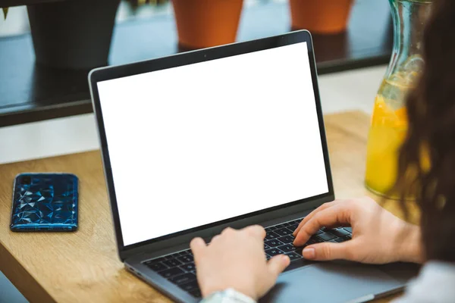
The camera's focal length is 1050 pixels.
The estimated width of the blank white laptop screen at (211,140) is 232 millimeters.
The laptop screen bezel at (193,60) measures 284 millimeters across.
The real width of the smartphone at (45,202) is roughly 79 millimeters.
